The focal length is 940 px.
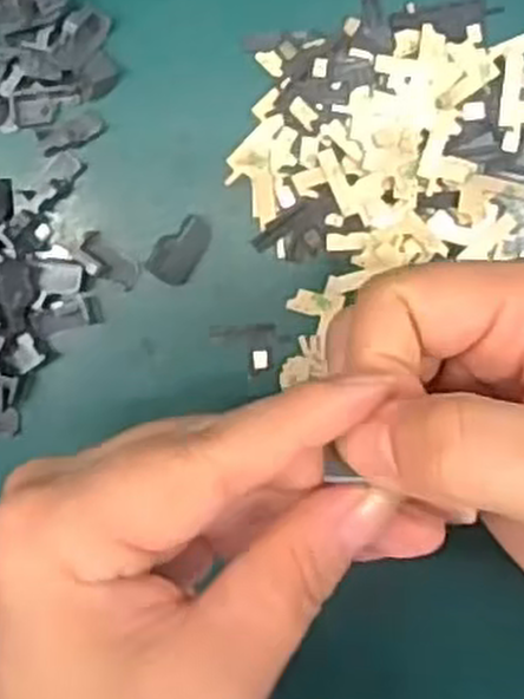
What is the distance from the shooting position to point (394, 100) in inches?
11.35

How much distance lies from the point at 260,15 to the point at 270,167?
4.9 centimetres

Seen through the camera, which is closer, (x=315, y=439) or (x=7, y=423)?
(x=315, y=439)

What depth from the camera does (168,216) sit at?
29.8 centimetres

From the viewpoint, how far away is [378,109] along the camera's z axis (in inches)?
11.35

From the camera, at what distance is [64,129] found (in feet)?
0.959

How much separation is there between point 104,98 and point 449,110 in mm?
110

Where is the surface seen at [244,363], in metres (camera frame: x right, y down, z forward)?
(-0.006, 0.004, 0.305)

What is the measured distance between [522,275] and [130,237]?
0.138 metres

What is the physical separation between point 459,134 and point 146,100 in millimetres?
99

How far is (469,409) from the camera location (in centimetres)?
18.3

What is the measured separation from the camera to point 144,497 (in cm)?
18.1

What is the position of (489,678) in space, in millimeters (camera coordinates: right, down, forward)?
(72, 105, 321)

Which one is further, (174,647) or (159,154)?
(159,154)

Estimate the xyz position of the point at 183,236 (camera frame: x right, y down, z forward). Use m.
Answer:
(-0.025, -0.036, 0.298)

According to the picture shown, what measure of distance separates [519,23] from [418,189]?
0.195 ft

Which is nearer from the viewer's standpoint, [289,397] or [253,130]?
[289,397]

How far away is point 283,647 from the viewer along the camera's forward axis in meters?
0.193

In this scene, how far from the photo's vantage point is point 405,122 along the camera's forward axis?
0.950 ft

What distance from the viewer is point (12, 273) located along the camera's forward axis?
290 mm
